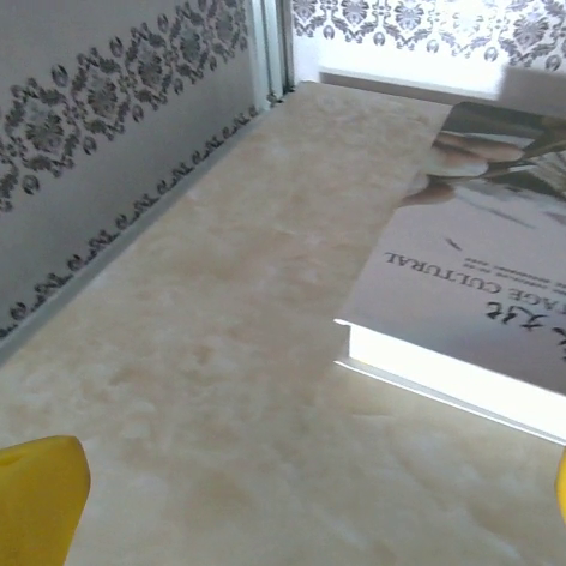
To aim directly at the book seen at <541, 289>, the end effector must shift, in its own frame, down.
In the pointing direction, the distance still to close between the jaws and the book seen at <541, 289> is 164 mm.
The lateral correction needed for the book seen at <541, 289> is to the right.
